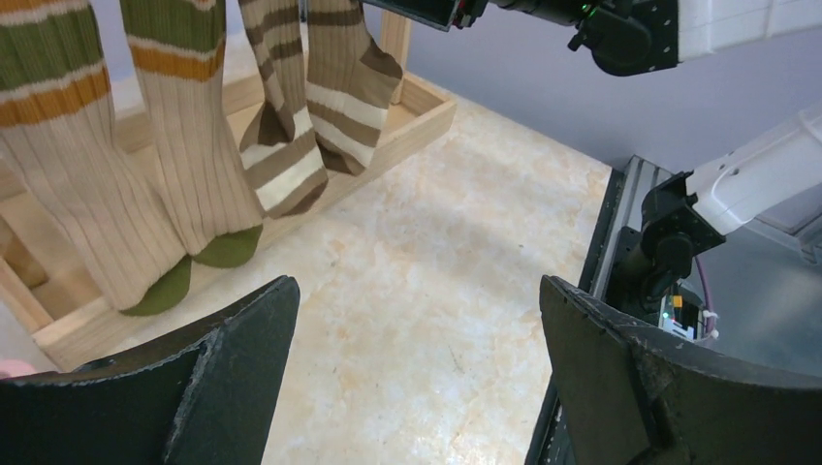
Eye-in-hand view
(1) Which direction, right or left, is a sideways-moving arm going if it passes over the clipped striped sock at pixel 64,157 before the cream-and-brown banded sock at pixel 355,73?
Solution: right
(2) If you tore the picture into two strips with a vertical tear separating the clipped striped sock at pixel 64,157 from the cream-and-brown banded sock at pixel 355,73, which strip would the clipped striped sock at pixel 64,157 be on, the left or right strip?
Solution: left
